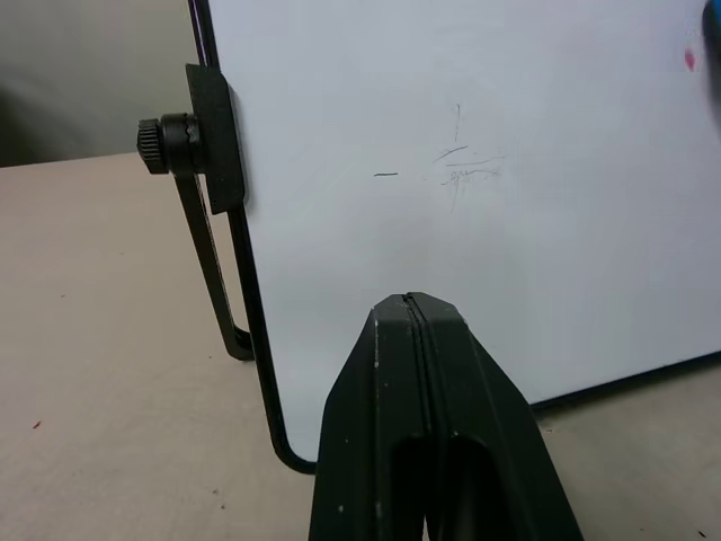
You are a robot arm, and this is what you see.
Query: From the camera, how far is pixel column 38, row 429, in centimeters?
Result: Close to 17.4cm.
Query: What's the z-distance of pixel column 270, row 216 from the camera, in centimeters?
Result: 12.2cm or so.
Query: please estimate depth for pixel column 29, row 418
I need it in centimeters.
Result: Approximately 17.9cm.
